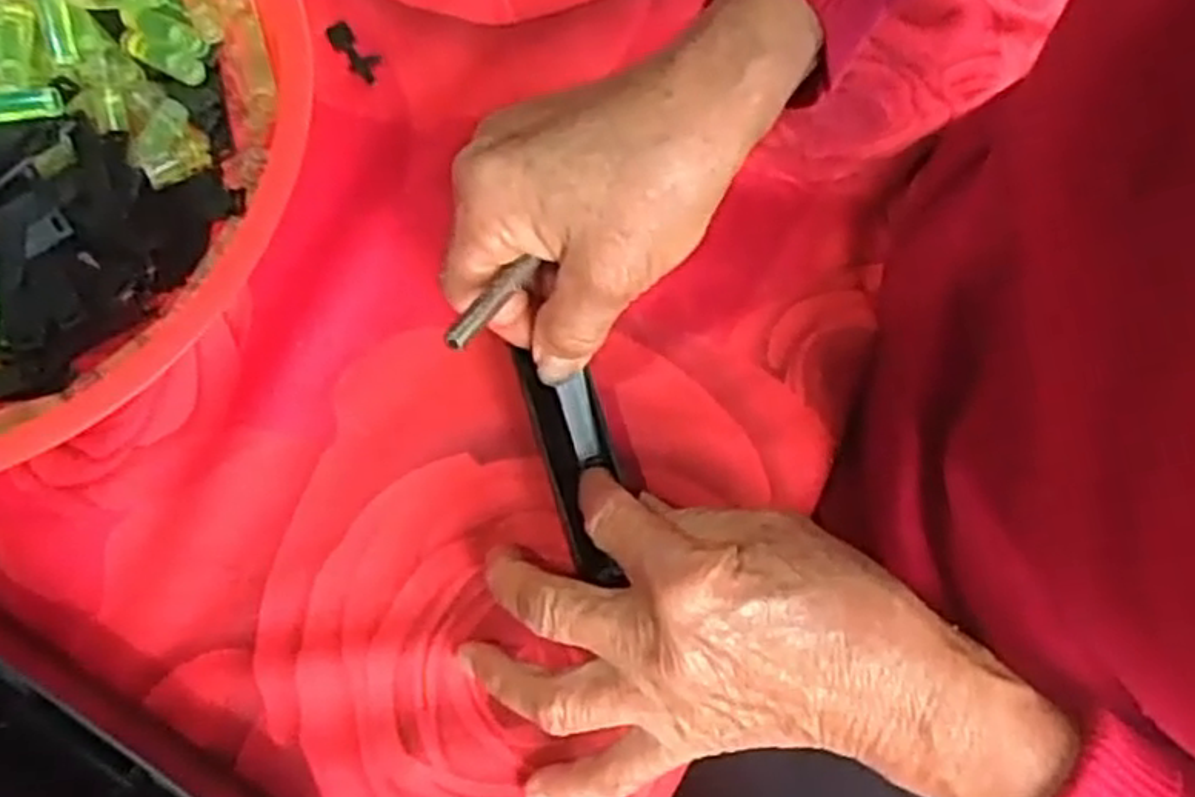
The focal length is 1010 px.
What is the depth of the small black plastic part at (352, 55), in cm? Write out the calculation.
Endpoints: (326, 29), (376, 79)
Real size ≈ 2.9 cm
Size in pixels = √((376 - 326)² + (79 - 29)²) = 71 px
Depth = focal length × real size / size in pixels = 1010 × 2.9 / 71 = 41.3 cm
